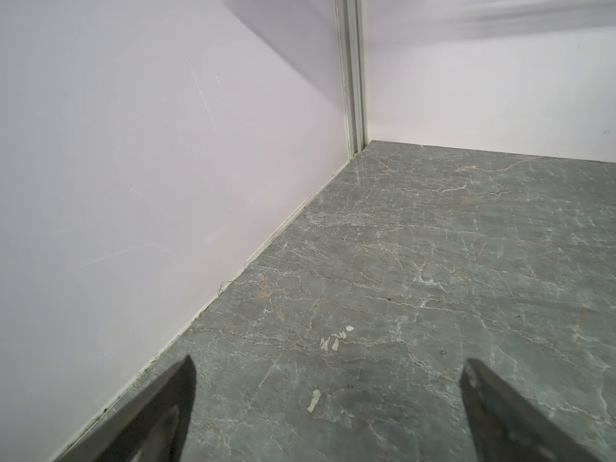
closer to camera (point (2, 6) vs point (162, 39)) = Point (2, 6)
depth to point (175, 307) = 344 mm
line length point (162, 39) to point (175, 307) = 279 mm
depth margin point (188, 168) over point (42, 279) = 86 mm
point (530, 215) depth = 335 mm
range to point (70, 385) = 269 mm
Distance (point (70, 385), point (530, 215)) = 541 mm
